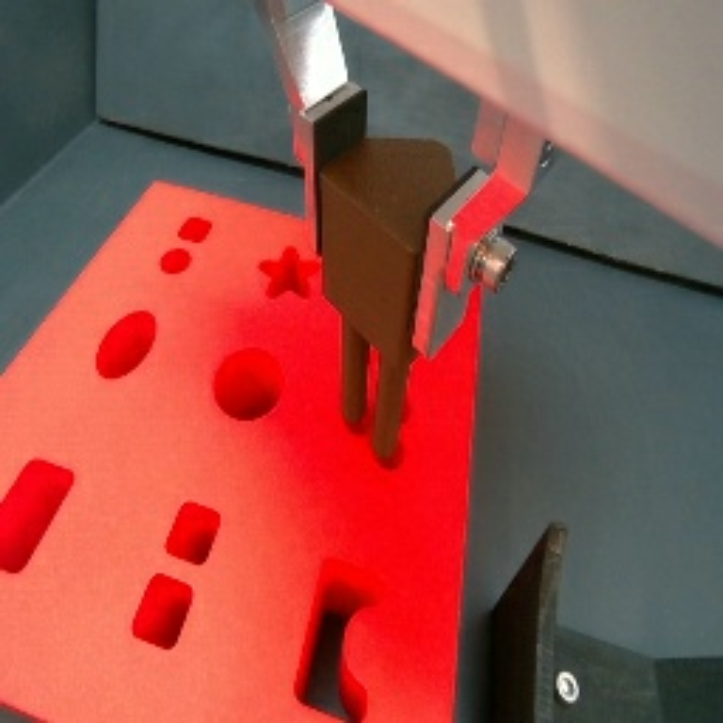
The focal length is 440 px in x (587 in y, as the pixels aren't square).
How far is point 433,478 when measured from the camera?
0.202m

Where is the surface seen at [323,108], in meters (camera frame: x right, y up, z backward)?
(-0.009, 0.056, -0.128)

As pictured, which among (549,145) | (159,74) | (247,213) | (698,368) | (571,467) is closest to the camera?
(549,145)

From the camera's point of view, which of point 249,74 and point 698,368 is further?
point 249,74

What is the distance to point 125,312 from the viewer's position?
0.241m

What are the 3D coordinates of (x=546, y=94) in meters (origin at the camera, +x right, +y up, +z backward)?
(0.029, 0.031, -0.067)

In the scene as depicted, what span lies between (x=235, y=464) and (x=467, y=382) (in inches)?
4.73

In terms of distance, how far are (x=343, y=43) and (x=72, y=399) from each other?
30.9cm

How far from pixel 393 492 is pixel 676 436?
211 millimetres

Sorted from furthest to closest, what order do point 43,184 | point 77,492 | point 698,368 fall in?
point 43,184
point 698,368
point 77,492

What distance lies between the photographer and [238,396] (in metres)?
0.247

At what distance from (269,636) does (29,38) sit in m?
0.426

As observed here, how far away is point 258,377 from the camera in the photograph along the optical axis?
0.244m

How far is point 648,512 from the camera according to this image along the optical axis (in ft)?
0.838

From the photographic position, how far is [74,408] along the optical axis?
20.9 cm

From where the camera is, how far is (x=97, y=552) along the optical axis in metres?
0.176

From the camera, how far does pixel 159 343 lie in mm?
232

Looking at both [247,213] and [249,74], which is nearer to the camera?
[247,213]

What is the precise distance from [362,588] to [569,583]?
4.70 inches

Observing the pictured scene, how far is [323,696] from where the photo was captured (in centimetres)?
19.8

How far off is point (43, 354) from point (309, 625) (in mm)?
170

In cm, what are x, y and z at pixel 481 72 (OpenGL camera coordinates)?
(2.1, 3.6, -7.2)
